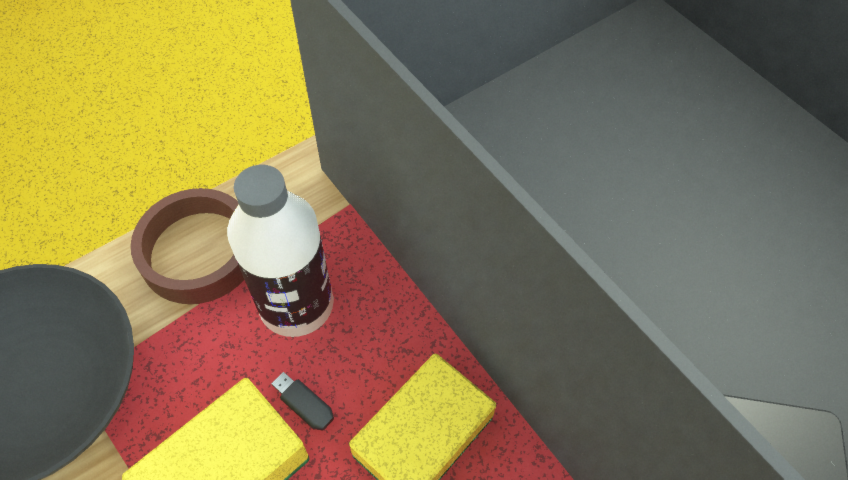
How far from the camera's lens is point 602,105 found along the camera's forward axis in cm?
67.7

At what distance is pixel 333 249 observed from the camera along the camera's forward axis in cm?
59.6

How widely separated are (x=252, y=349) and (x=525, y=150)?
287 millimetres

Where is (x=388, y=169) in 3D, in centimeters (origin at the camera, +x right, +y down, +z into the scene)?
(-2.4, -4.7, 49.4)

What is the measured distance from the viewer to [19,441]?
0.51m

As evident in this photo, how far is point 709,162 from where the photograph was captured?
0.64 meters

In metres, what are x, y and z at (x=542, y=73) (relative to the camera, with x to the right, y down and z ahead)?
(0.112, -0.157, 0.697)

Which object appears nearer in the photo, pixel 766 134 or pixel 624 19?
pixel 766 134

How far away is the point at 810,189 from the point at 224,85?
3.915ft

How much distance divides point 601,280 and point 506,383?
0.20 m

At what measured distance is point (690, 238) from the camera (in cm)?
60.3

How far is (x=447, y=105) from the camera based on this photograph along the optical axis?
67.6 cm

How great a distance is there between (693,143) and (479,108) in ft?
0.63

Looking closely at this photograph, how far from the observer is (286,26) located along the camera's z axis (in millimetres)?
1616

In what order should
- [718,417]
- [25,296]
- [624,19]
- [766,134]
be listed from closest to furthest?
1. [718,417]
2. [25,296]
3. [766,134]
4. [624,19]

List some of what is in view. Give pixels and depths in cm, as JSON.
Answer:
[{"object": "bottle", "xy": [280, 253], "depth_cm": 46.1}, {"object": "sponge", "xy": [424, 425], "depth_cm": 49.1}]

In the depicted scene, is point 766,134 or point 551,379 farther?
point 766,134

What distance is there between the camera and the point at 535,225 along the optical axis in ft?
1.17
